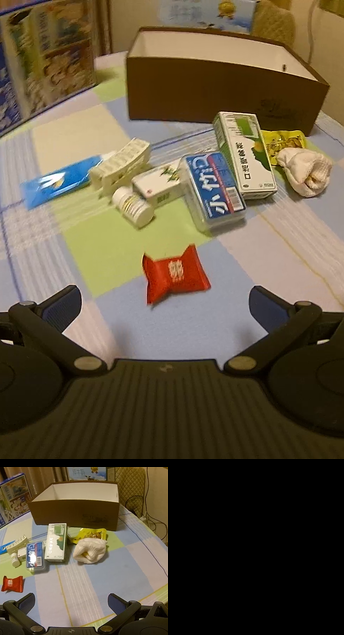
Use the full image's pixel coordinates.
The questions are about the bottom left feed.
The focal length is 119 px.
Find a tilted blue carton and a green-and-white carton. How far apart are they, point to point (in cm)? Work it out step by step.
Tilted blue carton: pixel (3, 502), depth ≈ 45.5 cm
Green-and-white carton: pixel (56, 543), depth ≈ 33.6 cm
Offset across the image ≈ 38.5 cm
Depth offset = 45.5 - 33.6 = 11.9 cm
Straight-line distance = sqrt(offset across the image^2 + depth offset^2) = sqrt(38.5^2 + 11.9^2) = 40.3 cm
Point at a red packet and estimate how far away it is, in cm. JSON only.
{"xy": [12, 584], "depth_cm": 30.9}
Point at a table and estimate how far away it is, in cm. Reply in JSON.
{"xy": [87, 590], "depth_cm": 29.0}
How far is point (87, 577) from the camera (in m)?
0.31
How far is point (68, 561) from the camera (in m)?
0.35
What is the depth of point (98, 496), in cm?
52.7
